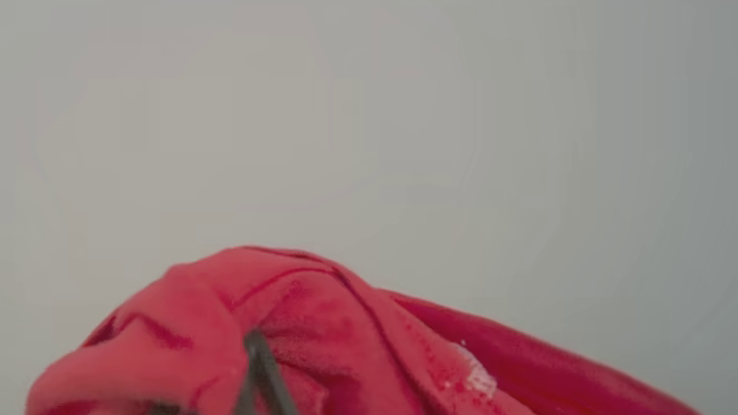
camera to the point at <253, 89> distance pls Somewhere near 18.1 inches.
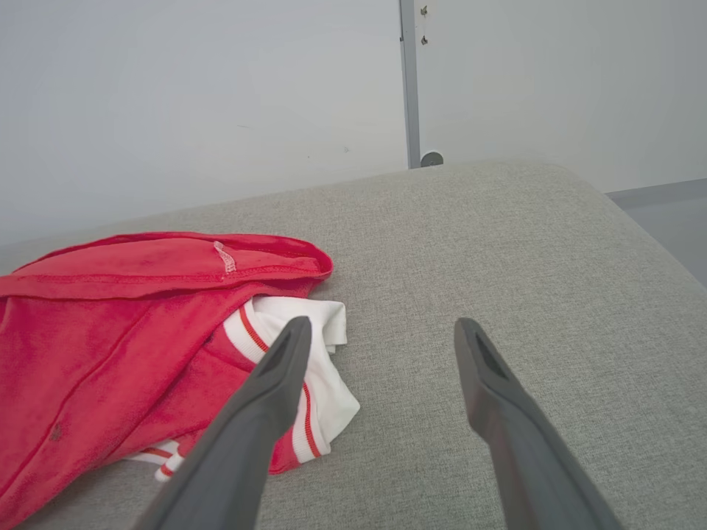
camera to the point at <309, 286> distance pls Somewhere near 10.8 inches.
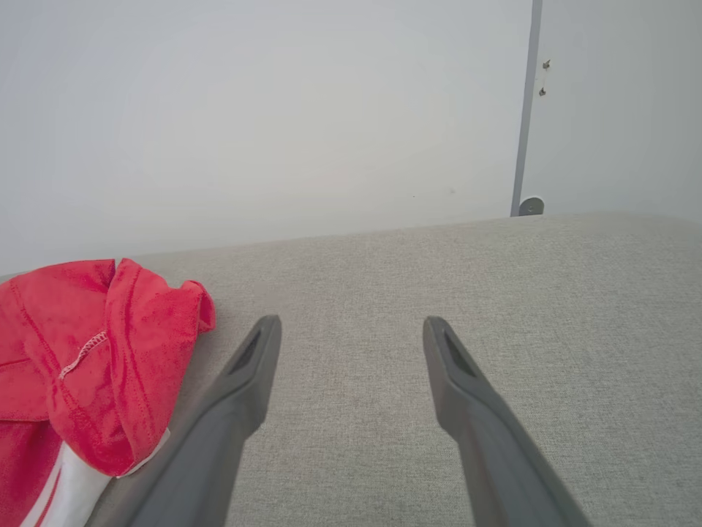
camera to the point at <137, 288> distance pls Somewhere near 11.0 inches.
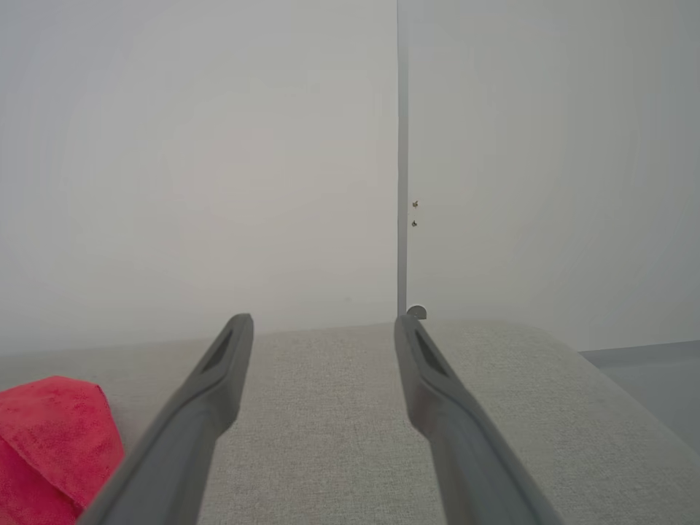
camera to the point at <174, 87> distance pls Somewhere near 20.7 inches.
